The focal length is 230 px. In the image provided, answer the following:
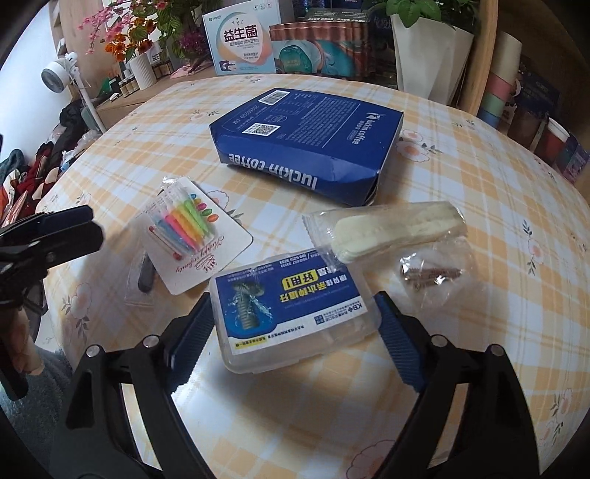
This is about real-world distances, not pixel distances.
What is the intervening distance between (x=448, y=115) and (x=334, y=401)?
41.0 centimetres

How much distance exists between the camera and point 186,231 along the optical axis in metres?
0.16

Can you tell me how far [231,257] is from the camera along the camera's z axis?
15.2cm

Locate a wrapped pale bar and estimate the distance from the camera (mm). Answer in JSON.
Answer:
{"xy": [391, 228], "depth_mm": 120}

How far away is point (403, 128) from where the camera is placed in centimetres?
23.8

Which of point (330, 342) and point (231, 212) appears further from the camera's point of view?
point (231, 212)

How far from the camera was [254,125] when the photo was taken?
0.600ft

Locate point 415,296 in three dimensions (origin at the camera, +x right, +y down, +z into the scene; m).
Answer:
(0.074, 0.037, 0.123)

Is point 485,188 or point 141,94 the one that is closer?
point 485,188

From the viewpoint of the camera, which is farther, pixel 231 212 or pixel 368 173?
pixel 231 212

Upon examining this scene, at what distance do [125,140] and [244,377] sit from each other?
17.05 inches

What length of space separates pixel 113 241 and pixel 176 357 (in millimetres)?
177

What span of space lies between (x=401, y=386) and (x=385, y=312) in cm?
5.2

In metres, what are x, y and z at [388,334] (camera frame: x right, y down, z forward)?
(0.042, 0.045, 0.091)

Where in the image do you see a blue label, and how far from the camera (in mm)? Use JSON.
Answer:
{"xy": [291, 306], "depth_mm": 101}

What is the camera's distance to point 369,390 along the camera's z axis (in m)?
0.10

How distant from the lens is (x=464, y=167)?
0.19 m

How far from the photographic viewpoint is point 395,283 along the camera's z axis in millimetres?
132

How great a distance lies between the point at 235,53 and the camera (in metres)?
0.48
